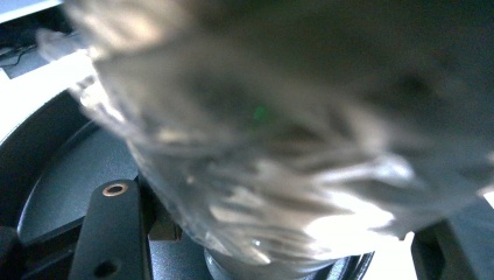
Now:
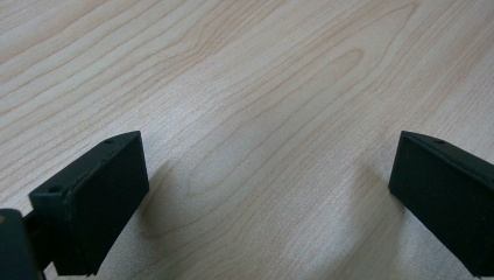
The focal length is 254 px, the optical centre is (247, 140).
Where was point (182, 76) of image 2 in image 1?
out of view
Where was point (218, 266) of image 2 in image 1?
out of view
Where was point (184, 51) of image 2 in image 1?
out of view
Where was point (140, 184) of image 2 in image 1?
on the gripper
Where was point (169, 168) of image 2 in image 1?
out of view
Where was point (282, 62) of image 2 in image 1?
out of view
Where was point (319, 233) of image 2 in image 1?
out of view
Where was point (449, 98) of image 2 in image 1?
out of view
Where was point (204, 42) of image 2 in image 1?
out of view
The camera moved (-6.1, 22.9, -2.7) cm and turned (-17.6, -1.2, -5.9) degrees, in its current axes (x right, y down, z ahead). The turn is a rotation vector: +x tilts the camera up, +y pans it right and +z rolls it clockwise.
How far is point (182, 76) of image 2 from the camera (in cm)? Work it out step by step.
In image 1: out of view, so can't triangulate
Depth ≈ 11.7 cm
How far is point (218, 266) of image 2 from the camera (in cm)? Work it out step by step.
In image 1: out of view, so can't triangulate
Depth ≈ 8.5 cm
